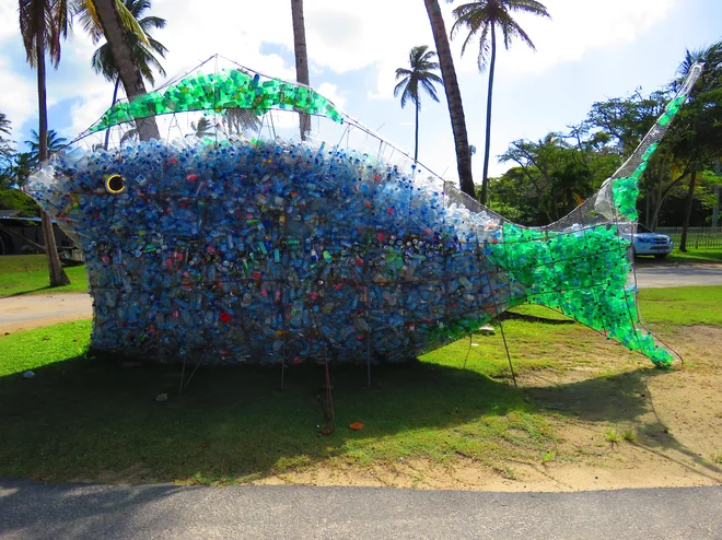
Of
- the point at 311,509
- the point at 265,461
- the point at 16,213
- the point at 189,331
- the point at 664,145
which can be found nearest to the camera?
the point at 311,509

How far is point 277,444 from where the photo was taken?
13.9ft

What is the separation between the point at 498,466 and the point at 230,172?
148 inches

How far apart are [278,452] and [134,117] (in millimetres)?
3888

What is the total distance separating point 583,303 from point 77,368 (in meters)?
5.89

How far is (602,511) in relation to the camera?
3365mm

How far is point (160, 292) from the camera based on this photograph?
5.41m

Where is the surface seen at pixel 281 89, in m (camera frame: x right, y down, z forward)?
(-0.83, -1.90, 5.41)

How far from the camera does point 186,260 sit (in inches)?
210

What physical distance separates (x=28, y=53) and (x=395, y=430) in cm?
1417

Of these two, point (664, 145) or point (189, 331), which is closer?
point (189, 331)

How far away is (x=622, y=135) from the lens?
25812 mm

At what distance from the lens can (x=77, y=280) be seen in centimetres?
1873

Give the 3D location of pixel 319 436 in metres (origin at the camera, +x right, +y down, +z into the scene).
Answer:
(-0.35, 1.43, 4.42)

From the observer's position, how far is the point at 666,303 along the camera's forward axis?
1127cm

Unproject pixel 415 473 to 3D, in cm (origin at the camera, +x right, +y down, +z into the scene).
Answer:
(41, 153, 386)

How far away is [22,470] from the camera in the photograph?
12.5 feet

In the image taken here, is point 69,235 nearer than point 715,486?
No

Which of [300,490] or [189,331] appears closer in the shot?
[300,490]

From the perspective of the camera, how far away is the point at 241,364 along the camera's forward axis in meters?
5.74

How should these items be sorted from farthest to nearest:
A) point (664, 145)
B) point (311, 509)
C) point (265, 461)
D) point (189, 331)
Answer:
point (664, 145) → point (189, 331) → point (265, 461) → point (311, 509)

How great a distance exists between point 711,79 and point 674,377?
2543 centimetres

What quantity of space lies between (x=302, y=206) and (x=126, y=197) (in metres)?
1.86
